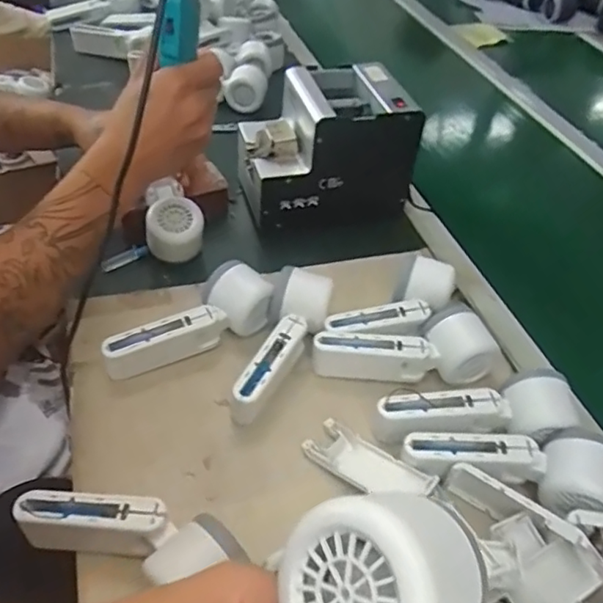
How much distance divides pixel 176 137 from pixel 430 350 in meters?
0.30

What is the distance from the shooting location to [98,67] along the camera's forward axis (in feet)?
3.32

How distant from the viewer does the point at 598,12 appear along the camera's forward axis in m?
1.32

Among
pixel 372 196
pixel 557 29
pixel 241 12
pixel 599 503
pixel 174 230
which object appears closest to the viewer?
pixel 599 503

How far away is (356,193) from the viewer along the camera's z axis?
2.234 feet

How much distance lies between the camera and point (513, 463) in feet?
1.49

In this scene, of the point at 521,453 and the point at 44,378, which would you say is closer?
the point at 521,453

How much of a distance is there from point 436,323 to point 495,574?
23.0 cm

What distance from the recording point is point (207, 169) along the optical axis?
0.69 metres

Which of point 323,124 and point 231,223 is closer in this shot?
point 323,124

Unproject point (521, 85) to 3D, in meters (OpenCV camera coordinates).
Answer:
(0.579, -0.568, 1.545)

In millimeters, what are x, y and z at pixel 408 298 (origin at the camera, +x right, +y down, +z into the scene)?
(105, -3, 578)

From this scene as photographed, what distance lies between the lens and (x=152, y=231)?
1.957 ft

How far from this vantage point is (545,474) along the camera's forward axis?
455mm

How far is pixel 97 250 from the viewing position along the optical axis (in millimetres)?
511

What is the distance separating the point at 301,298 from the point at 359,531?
37.7cm

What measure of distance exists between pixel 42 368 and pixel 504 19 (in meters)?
1.25

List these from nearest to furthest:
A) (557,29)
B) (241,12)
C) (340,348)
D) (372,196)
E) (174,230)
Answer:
(340,348)
(174,230)
(372,196)
(241,12)
(557,29)

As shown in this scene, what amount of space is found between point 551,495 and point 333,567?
320 mm

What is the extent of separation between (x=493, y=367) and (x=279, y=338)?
0.659 feet

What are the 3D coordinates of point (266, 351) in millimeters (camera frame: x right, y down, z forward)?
(-30, 43, 508)

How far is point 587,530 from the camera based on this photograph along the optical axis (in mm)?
434

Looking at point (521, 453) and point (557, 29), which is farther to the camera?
point (557, 29)
